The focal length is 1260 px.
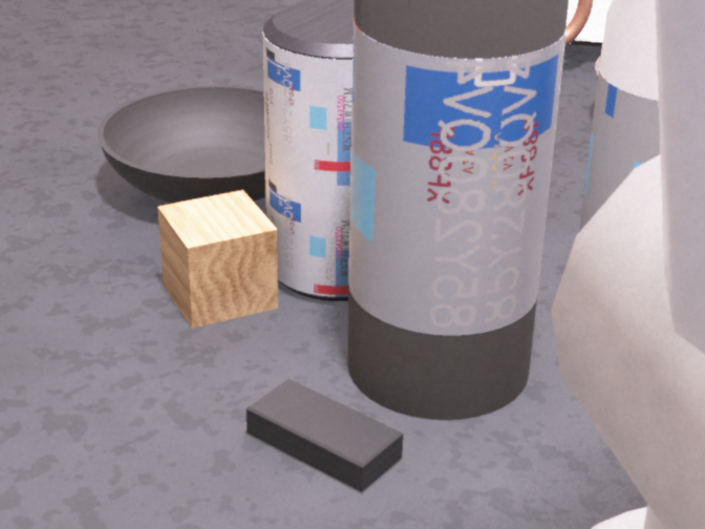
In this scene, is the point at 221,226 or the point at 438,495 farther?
the point at 221,226

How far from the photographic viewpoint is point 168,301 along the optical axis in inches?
22.26

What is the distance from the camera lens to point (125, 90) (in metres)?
0.78

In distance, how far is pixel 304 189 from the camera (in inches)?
21.21

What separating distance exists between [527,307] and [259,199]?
209 millimetres

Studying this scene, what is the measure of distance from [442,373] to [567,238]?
0.549ft

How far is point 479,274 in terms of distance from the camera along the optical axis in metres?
0.46

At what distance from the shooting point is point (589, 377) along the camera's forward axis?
1.058 feet

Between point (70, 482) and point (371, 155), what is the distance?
16.1 centimetres

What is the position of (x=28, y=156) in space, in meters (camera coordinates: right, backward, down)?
(-0.177, -0.692, -0.059)

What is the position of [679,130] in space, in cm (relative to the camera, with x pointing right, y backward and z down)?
(6.6, -25.4, -2.7)

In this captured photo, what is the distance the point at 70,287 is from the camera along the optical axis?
22.64 inches

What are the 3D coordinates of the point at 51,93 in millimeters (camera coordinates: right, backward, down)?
(-183, -769, -104)

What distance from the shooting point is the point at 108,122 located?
0.66 meters

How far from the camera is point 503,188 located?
1.463ft

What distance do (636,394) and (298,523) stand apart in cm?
17.9

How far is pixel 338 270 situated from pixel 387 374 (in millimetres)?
78

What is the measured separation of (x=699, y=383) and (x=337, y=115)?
0.895 feet

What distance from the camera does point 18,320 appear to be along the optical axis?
550 millimetres
